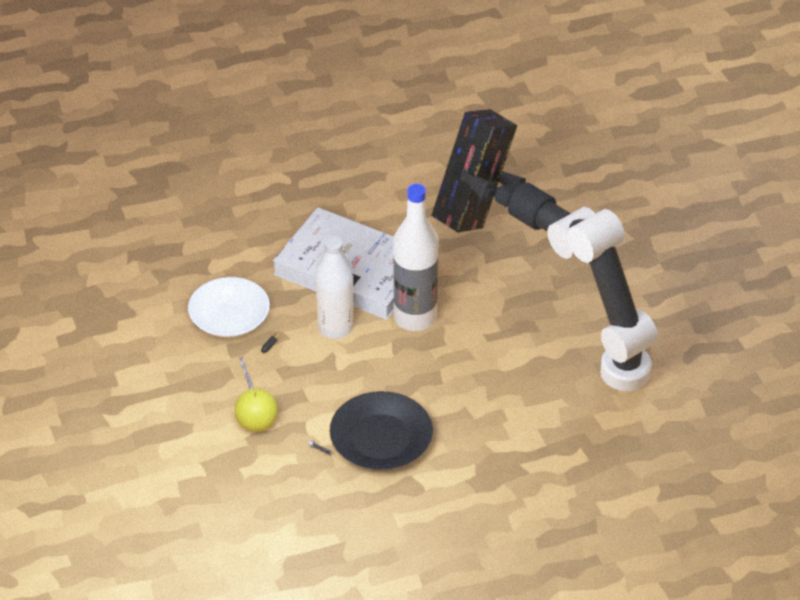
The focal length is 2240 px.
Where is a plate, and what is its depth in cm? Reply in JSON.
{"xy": [381, 430], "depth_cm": 374.6}
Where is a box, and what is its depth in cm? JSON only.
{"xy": [478, 160], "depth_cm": 389.3}
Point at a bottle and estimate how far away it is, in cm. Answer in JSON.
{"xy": [415, 266], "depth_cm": 379.8}
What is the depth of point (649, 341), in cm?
376.1
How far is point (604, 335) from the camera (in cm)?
376.9
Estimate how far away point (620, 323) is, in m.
3.742
